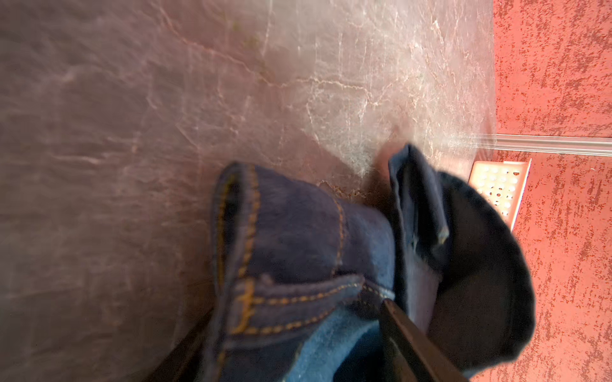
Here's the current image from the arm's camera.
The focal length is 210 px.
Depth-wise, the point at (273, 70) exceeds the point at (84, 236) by 1.2 inches.
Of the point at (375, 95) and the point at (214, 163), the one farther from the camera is the point at (375, 95).
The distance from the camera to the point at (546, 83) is 17.2 inches.
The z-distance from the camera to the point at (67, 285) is 2.4 inches.
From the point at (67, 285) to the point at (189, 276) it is 1.3 inches.
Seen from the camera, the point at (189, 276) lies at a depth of 3.3 inches.
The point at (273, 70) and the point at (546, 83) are 24.9 inches apart.
